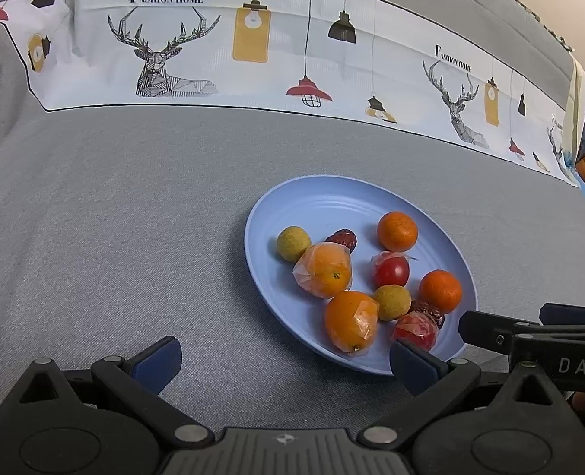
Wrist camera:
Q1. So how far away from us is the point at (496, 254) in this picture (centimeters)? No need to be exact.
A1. 34 cm.

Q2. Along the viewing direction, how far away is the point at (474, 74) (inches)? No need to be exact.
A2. 25 in.

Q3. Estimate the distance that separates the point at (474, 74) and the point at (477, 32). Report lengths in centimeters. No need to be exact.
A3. 13 cm.

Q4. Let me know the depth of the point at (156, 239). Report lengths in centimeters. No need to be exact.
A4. 23 cm.

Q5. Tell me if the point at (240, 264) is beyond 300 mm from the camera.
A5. Nope.

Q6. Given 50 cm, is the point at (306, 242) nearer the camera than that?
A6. Yep.

